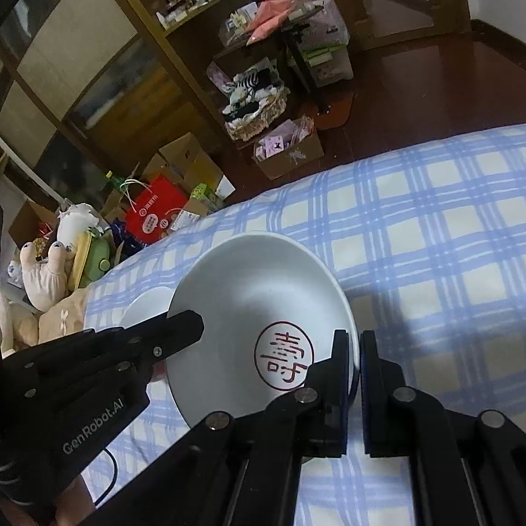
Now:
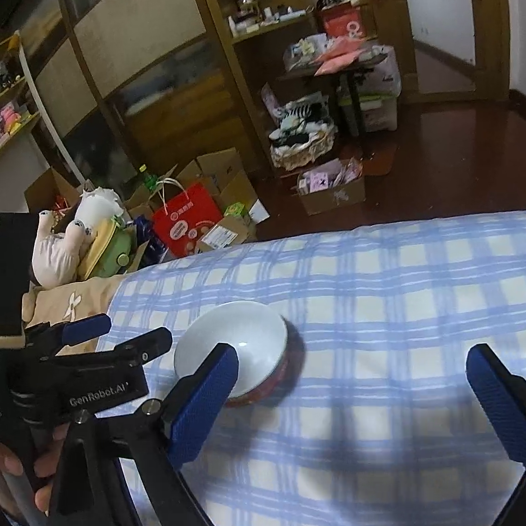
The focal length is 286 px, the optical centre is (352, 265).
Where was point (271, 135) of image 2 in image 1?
[224, 110]
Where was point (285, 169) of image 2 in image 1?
[242, 140]
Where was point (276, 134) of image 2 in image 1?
[228, 109]
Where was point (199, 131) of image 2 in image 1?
[157, 123]
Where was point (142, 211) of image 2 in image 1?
[116, 214]
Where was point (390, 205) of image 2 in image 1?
[349, 155]
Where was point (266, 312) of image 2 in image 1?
[169, 295]
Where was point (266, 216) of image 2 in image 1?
[232, 189]
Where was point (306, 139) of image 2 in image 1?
[256, 107]
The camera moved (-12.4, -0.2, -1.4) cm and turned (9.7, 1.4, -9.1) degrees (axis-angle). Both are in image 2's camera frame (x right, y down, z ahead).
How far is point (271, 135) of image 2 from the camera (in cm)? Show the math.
In image 1: (224, 110)
Lens distortion: too large to triangulate
Depth by eye ~ 110.7 cm
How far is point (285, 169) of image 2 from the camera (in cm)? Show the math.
In image 1: (242, 140)
Lens distortion: too large to triangulate
Depth by eye ~ 110.8 cm
